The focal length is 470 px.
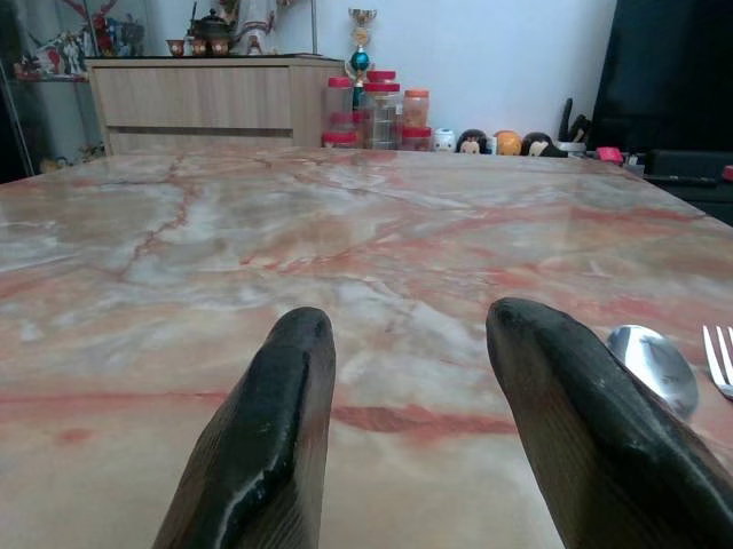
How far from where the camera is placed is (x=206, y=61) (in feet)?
3.85

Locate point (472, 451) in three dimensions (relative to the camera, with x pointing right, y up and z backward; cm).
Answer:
(4.5, -7.5, -19.5)

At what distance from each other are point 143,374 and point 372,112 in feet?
4.47

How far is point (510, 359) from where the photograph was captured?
0.09 m

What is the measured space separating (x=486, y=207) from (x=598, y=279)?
0.20 m

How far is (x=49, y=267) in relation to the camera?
14.46 inches

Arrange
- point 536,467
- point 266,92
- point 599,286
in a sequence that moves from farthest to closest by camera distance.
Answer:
point 266,92 > point 599,286 > point 536,467

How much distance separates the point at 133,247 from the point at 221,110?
3.047 ft

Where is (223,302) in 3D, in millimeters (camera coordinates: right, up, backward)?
(-95, -20, -312)

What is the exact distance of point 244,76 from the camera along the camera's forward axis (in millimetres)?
1173

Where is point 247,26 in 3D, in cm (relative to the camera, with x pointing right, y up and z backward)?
(-36.2, 76.0, -141.4)

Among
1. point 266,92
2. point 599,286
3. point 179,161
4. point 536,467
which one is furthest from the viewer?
point 266,92

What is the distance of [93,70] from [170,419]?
134.7 centimetres

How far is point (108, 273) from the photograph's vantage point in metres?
0.35

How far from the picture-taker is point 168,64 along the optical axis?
119.2cm

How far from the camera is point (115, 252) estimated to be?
15.62 inches

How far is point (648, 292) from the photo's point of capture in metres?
0.34

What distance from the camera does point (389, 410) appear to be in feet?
0.71

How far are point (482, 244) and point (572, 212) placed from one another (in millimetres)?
171

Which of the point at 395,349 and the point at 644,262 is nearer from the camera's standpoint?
the point at 395,349

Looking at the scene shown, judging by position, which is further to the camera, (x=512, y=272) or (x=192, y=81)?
(x=192, y=81)

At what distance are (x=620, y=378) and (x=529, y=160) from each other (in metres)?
0.82
